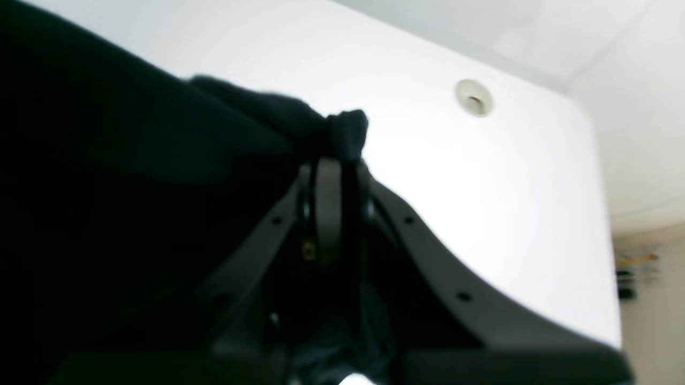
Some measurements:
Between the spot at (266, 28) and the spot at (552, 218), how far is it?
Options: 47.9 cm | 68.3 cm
47.9 cm

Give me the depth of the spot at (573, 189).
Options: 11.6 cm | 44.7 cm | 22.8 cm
44.7 cm

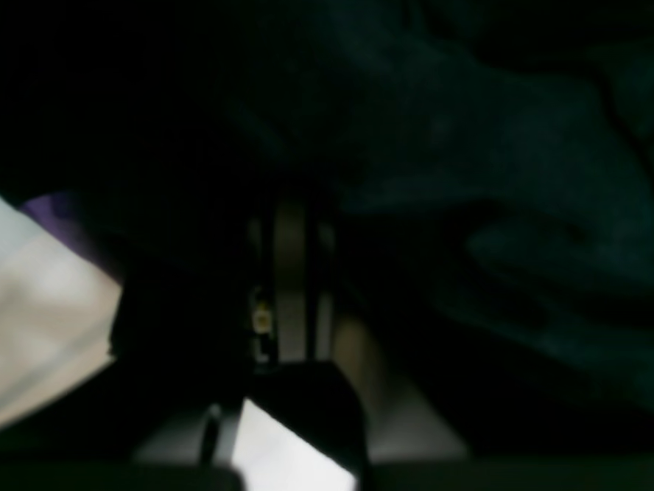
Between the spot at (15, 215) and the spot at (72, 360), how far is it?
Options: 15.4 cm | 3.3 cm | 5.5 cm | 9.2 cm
5.5 cm

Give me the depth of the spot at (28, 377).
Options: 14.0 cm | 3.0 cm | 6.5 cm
14.0 cm

